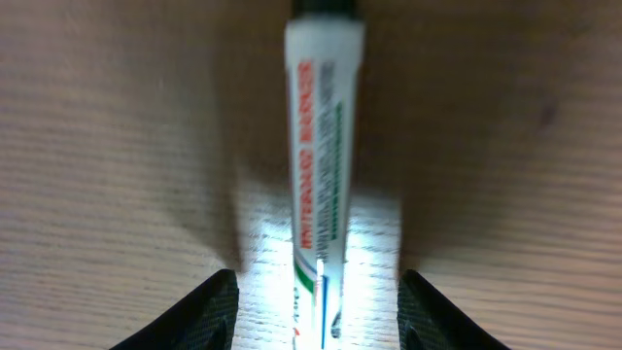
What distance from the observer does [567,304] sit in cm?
9.9

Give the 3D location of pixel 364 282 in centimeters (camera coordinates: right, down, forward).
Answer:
(1.6, 3.4, 9.9)

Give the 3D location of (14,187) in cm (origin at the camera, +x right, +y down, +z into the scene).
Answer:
(-8.8, 0.3, 9.2)

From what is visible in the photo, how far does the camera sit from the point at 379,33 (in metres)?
0.070

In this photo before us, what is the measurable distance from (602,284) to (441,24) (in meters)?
0.093

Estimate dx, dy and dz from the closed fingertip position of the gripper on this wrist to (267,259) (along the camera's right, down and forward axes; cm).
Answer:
(-1.3, -0.8, 0.3)

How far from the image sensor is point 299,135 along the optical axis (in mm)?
66

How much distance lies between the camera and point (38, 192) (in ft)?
0.303

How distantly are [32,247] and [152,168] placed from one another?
5.4 cm

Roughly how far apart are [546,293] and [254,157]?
0.099 meters

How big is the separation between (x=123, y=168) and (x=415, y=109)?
0.080m

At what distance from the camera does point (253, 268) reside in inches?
3.92

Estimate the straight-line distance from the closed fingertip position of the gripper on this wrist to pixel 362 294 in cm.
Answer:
1.9

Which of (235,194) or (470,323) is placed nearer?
(470,323)

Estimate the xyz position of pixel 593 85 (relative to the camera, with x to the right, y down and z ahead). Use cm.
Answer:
(6.5, -2.1, 7.2)

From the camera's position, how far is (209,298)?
78 millimetres

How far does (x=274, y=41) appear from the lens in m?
0.072

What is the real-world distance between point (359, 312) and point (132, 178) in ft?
0.268

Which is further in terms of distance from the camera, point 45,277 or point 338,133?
point 45,277

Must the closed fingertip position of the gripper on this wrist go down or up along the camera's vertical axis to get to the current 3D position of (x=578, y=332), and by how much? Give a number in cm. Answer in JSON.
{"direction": "down", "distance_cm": 1.8}

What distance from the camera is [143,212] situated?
0.093 m

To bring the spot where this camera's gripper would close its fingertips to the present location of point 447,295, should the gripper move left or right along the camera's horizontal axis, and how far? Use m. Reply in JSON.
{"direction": "right", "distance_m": 0.044}

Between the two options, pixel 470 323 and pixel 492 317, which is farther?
pixel 492 317

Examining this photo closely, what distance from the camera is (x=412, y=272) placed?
9.1cm

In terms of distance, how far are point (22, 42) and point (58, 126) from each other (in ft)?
0.068
